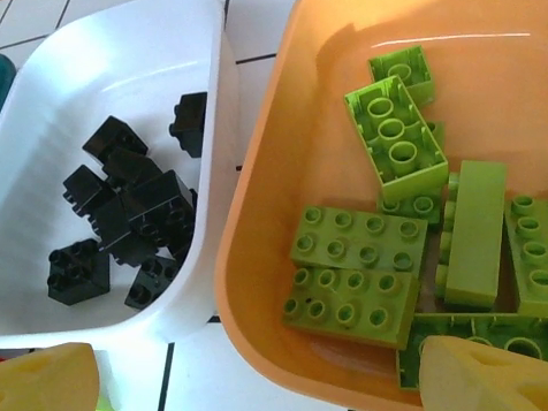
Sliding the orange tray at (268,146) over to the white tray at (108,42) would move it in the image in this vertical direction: up.
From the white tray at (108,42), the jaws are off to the right as seen in the photo.
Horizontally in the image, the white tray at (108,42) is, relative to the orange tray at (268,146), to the left.
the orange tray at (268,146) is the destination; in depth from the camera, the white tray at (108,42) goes closer
